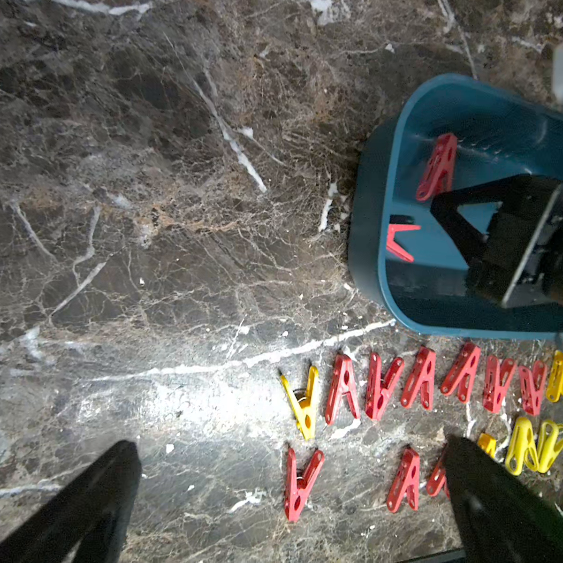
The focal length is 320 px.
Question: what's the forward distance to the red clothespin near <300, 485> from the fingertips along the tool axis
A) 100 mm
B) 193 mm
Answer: A

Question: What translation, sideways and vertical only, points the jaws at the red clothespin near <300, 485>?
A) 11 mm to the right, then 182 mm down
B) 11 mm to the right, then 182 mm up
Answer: A

